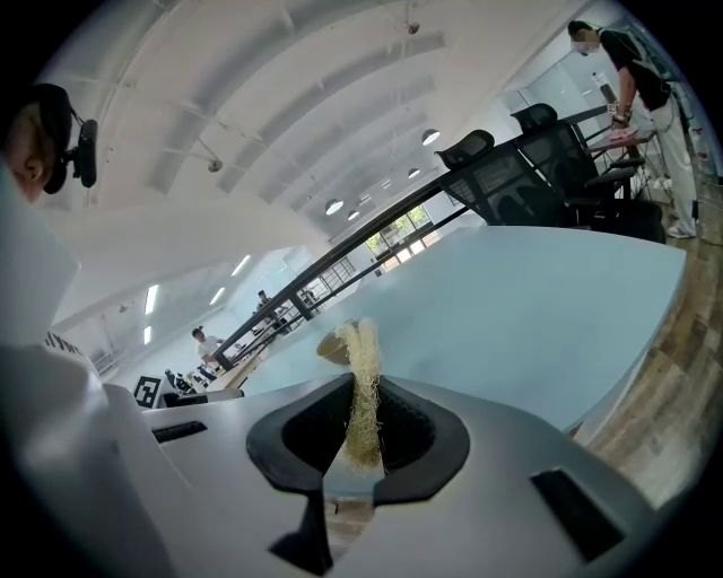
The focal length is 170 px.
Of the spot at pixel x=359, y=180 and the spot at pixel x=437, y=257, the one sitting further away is the spot at pixel x=359, y=180.
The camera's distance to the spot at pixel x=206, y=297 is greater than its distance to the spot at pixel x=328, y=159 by 0.68 metres.
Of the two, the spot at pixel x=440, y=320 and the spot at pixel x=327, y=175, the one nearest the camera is the spot at pixel x=440, y=320.
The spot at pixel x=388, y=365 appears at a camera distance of 0.27 metres.
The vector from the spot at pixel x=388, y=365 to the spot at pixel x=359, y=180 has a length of 6.37 metres.
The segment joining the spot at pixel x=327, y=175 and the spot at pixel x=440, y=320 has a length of 5.59 metres.
